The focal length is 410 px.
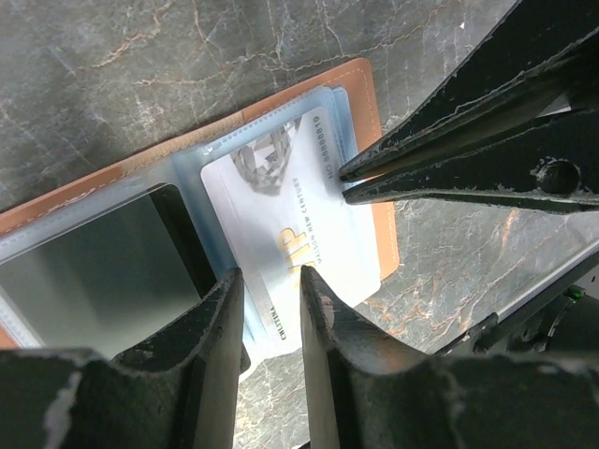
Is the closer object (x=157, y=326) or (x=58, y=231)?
(x=58, y=231)

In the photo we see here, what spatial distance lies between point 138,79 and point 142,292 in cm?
6.6

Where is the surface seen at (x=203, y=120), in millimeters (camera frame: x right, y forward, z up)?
(-31, 131, 34)

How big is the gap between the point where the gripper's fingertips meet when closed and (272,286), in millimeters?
8

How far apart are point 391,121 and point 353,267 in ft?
0.21

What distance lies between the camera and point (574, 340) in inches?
12.38

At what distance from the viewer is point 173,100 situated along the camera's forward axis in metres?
0.12

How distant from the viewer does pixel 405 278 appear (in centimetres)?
22.3

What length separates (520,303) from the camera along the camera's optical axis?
0.32 m

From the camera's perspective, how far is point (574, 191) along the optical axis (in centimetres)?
8.5

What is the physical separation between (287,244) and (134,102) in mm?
72

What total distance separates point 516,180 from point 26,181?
0.415ft

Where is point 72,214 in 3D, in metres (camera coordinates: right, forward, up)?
(-0.065, 0.112, 0.003)

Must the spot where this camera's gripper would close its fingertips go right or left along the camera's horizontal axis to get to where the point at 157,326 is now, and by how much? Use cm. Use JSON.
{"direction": "left", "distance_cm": 3.8}

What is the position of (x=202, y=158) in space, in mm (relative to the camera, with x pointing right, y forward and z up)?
(-30, 125, 21)

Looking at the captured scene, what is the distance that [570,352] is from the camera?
0.32 metres

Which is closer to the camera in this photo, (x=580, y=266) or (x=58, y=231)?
(x=58, y=231)

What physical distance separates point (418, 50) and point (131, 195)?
0.13 meters

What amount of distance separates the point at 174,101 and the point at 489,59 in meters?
0.09

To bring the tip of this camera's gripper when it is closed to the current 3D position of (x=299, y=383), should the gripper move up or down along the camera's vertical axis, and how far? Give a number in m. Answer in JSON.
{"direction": "down", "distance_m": 0.060}

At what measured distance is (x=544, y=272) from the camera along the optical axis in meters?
0.33

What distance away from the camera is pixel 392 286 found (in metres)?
0.22

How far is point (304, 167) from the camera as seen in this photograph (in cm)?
14.7

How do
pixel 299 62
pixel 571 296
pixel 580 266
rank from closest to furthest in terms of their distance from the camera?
pixel 299 62 → pixel 571 296 → pixel 580 266

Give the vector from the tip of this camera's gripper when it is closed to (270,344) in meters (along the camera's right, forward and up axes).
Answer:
(-0.002, 0.018, -0.031)

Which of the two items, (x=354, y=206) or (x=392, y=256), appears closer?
(x=354, y=206)

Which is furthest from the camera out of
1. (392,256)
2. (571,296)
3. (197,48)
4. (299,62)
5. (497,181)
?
(571,296)
